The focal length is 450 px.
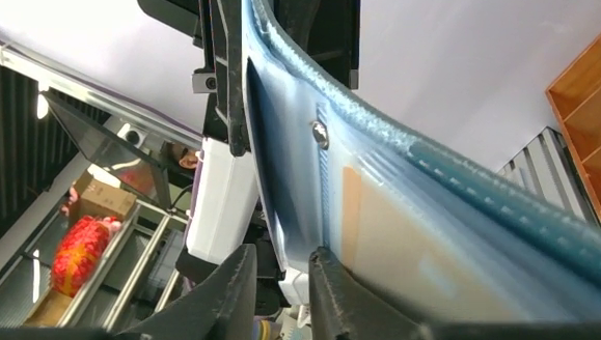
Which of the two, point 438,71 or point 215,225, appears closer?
point 215,225

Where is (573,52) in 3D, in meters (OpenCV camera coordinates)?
(0.359, -0.154, 0.606)

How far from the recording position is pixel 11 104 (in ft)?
10.972

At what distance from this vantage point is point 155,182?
2.375ft

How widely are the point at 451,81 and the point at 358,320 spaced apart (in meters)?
0.632

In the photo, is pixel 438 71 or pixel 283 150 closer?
pixel 283 150

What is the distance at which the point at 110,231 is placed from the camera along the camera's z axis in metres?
4.005

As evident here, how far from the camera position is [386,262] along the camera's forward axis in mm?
109

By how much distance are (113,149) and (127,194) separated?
3834 mm

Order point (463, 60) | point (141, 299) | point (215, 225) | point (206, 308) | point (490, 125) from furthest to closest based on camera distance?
point (141, 299)
point (490, 125)
point (463, 60)
point (215, 225)
point (206, 308)

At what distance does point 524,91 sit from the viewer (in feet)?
2.135

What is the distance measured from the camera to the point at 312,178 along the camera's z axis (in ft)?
0.383

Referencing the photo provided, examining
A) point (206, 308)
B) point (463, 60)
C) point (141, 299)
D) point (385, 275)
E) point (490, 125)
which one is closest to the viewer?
point (206, 308)

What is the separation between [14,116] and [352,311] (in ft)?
13.268

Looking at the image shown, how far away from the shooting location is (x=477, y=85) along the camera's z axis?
65.6 centimetres

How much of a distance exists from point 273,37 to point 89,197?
14.490ft

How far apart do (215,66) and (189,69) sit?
525 mm

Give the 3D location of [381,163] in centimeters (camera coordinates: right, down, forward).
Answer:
(1.6, -0.1, 8.8)

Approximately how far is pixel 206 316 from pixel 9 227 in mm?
4693

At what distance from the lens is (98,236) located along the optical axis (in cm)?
385.1

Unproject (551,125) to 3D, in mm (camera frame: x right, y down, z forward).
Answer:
(371, -64, 674)

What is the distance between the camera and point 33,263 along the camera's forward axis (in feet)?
12.892
